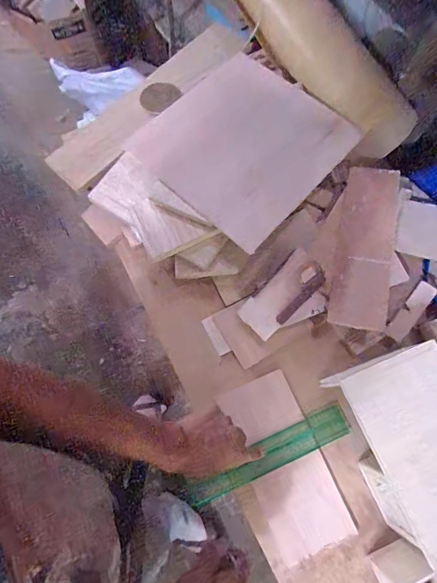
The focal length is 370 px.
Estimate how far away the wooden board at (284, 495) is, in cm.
55.3
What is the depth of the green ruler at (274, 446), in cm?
54.8
